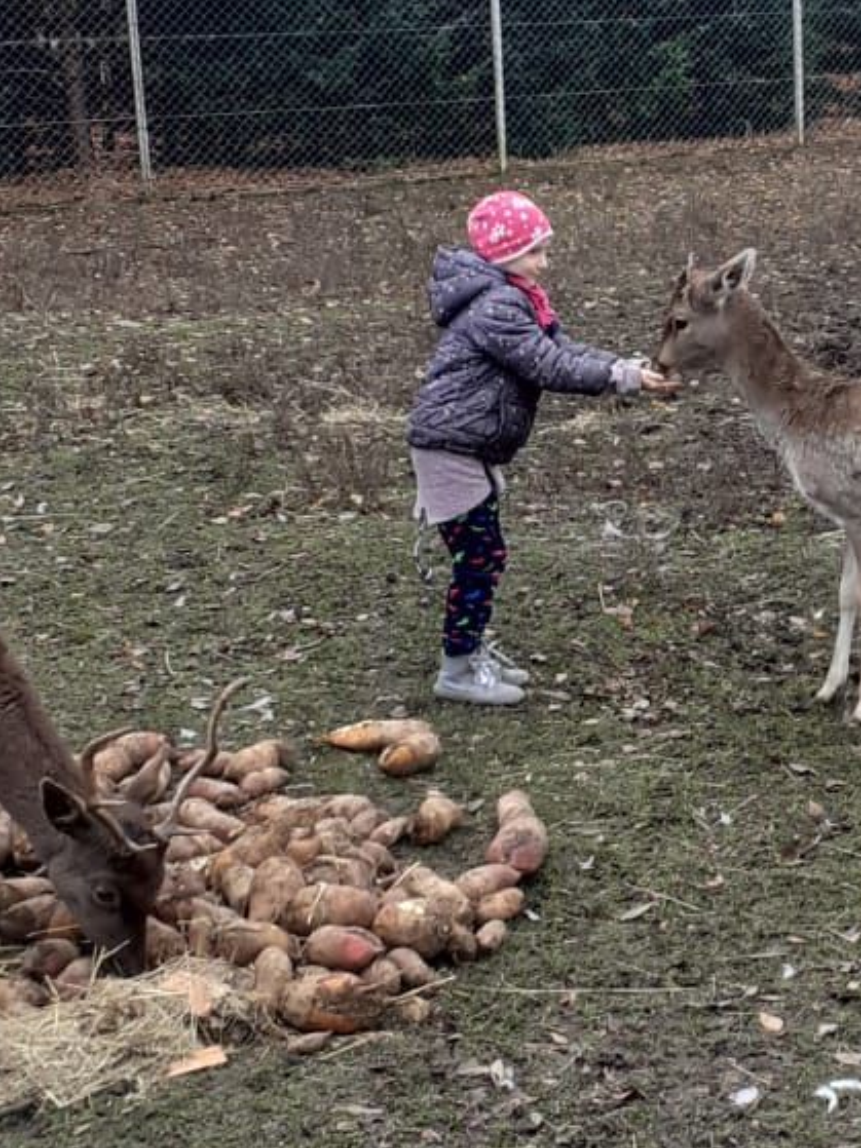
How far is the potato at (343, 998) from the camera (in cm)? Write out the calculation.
Edge pixels: (279, 999), (393, 1006)
Real span ≈ 26.3 cm
Span in pixels = √((393 − 279)² + (1006 − 999)²) = 114 px
Focal length ≈ 2290 px
Distance from the camera = focal length × real span ÷ span in pixels = 2290 × 26.3 ÷ 114 = 528.3 cm
